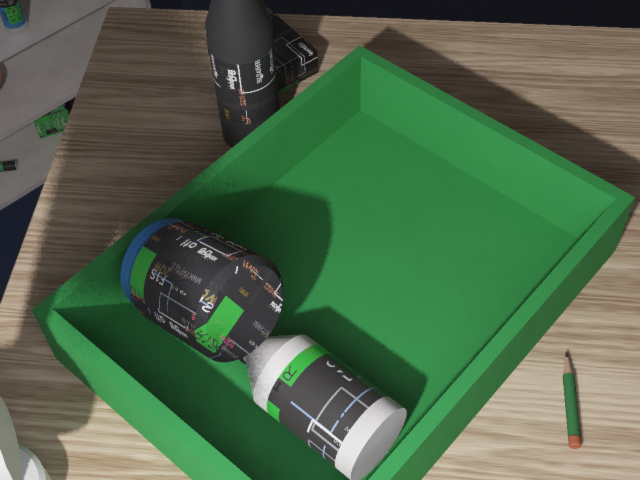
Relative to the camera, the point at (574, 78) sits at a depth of 97.8 centimetres.
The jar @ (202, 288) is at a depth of 66.6 centimetres.
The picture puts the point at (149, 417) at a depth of 68.4 centimetres.
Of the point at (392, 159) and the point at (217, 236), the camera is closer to the point at (217, 236).
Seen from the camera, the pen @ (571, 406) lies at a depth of 73.9 centimetres.
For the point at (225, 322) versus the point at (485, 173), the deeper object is the point at (485, 173).
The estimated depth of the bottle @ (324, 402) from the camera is 68.3 centimetres.
